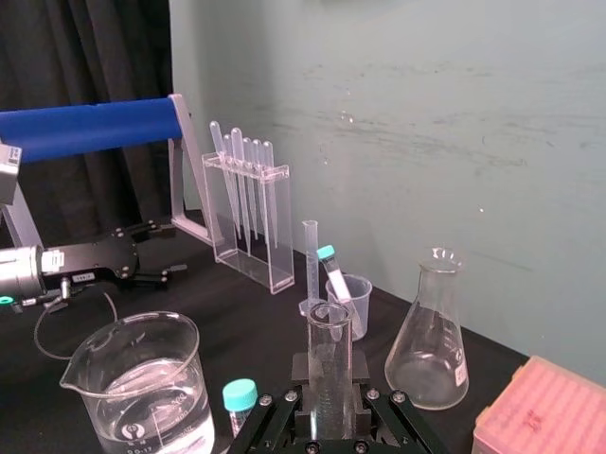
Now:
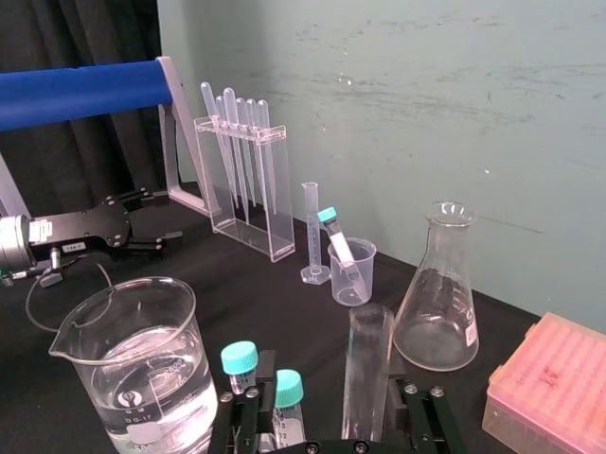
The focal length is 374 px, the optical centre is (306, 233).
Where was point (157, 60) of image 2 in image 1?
[170, 97]
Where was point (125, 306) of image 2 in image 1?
[131, 338]
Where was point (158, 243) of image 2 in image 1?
[164, 275]
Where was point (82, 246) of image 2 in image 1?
[92, 276]
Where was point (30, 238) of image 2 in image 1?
[43, 268]
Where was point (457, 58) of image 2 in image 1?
[453, 103]
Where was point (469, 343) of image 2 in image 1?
[458, 383]
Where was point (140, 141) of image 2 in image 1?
[148, 169]
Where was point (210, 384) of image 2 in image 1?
[209, 416]
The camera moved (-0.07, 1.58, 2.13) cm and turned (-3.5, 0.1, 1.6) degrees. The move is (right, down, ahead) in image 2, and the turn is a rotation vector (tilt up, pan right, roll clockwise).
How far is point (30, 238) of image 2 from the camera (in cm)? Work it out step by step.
Same point in image 1: (43, 268)
Lens distortion: small
Corrected for the turn = (43, 268) rotated by (3.5, -0.1, -1.6) degrees = (44, 252)
Disparity in x = 44 - 30 = 14 px
Pixels from centre = 44 - 306 = -262 px
Depth = (focal length * move right - pixels from centre * move ahead) / disparity = (374 * (-0.07) - (-262) * 2.13) / 14 = (-26.18 - (-558.06)) / 14 = 531.88 / 14 = 38.0 cm
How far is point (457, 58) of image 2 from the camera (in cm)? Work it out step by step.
Same point in image 1: (453, 103)
Lens distortion: small
Corrected for the turn = (453, 103) rotated by (3.5, -0.1, -1.6) degrees = (452, 73)
Disparity in y = 73 - 58 = 15 px
Pixels from centre = 73 - 233 = -160 px
Depth = (focal length * move down - pixels from centre * move ahead) / disparity = (374 * 1.58 - (-160) * 2.13) / 15 = (590.92 - (-340.8)) / 15 = 931.72 / 15 = 62.1 cm
